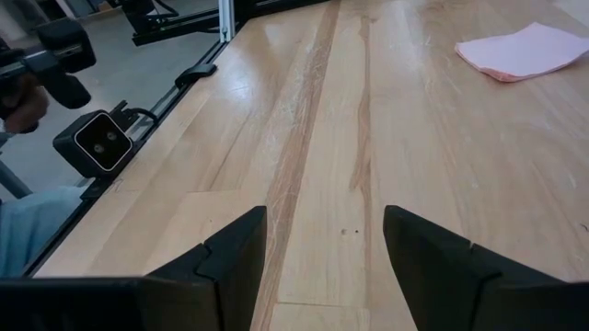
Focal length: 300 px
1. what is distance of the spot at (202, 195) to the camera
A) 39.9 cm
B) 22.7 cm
B
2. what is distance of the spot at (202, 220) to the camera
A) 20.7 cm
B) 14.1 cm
A
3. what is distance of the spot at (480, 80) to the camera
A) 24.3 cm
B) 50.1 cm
A
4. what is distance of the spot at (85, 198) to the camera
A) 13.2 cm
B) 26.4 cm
B
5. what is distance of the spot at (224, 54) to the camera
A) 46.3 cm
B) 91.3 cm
A
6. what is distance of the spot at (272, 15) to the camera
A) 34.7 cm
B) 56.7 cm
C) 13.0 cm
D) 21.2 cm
B
